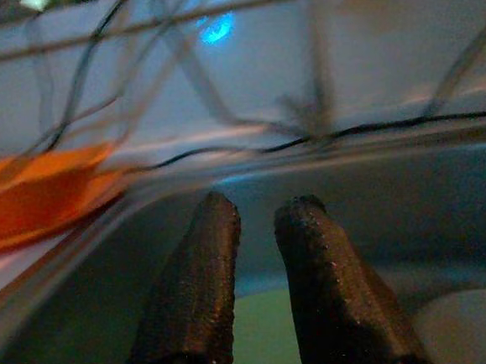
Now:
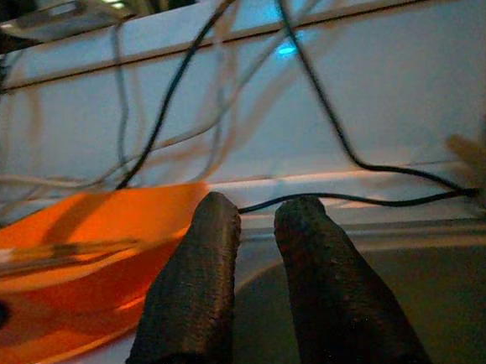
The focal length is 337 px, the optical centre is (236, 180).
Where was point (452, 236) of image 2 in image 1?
[289, 164]
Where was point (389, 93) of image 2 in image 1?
[248, 69]
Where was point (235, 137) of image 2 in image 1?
[139, 108]
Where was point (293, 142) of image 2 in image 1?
[185, 109]
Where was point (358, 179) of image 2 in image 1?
[238, 135]
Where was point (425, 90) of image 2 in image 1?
[272, 65]
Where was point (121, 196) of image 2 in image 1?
[45, 157]
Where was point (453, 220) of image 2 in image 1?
[293, 155]
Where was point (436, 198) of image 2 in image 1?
[287, 143]
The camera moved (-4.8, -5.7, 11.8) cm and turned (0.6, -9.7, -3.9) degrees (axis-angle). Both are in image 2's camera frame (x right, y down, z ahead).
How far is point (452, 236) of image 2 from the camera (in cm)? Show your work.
Match in image 1: (289, 164)
Lens distortion: small
Corrected for the turn = (289, 164) rotated by (-0.6, 9.7, 3.9) degrees = (350, 173)
Parallax in x = 350 − 452 = -102 px
Pixels from centre = 350 − 236 = 114 px
Depth = (focal length × move right − pixels from centre × move ahead) / parallax = (337 × (-4.8) − 114 × 11.8) / (-102) = (-1617.6 − 1345.2) / (-102) = -2962.8 / (-102) = 29.0 cm
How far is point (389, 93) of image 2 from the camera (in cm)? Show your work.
Match in image 1: (248, 69)
Lens distortion: small
Corrected for the turn = (248, 69) rotated by (-0.6, 9.7, 3.9) degrees = (313, 74)
Parallax in x = 313 − 389 = -76 px
Pixels from centre = 313 − 236 = 77 px
Depth = (focal length × move right − pixels from centre × move ahead) / parallax = (337 × (-4.8) − 77 × 11.8) / (-76) = (-1617.6 − 908.6) / (-76) = -2526.2 / (-76) = 33.2 cm
